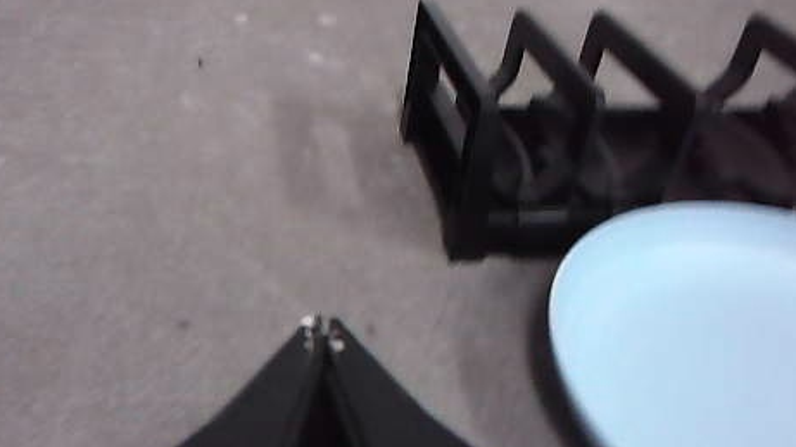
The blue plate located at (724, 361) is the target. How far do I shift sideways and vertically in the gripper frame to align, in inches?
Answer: right: 6.4 in, then down: 4.1 in
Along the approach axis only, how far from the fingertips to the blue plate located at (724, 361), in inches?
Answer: 6.2 in
